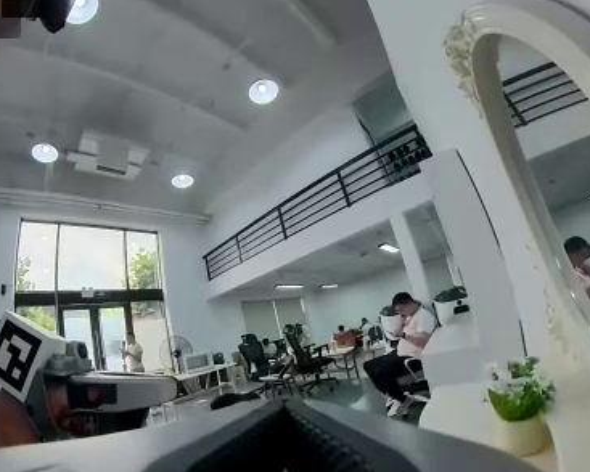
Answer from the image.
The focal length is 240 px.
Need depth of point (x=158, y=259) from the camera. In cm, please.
583.4 cm

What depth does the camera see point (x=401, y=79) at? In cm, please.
219.7 cm

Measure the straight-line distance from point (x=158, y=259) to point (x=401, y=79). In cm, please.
627.5 cm

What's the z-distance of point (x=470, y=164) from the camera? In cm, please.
117.5 cm

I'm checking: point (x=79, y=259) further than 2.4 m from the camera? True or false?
true

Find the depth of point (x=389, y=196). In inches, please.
150.5 in

